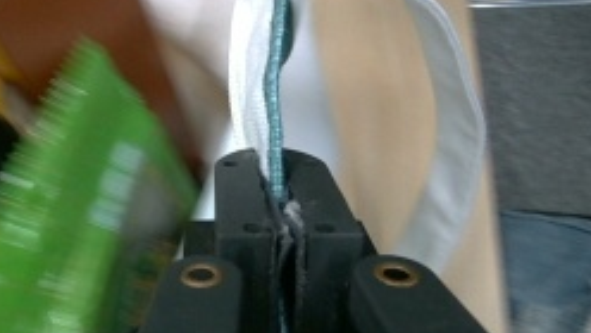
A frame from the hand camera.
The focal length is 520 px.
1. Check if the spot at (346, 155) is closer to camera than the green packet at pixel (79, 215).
No.
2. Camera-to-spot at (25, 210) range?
Approx. 13.0 cm.
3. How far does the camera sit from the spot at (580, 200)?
Approx. 110.3 cm.
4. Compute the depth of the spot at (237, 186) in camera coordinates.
Approx. 9.5 cm.
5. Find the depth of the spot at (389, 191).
Approx. 29.3 cm.
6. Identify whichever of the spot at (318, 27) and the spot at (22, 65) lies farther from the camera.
The spot at (318, 27).
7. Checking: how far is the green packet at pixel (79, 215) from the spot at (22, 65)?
Approx. 5.0 cm.
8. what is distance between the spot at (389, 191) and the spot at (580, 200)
Approx. 95.5 cm.
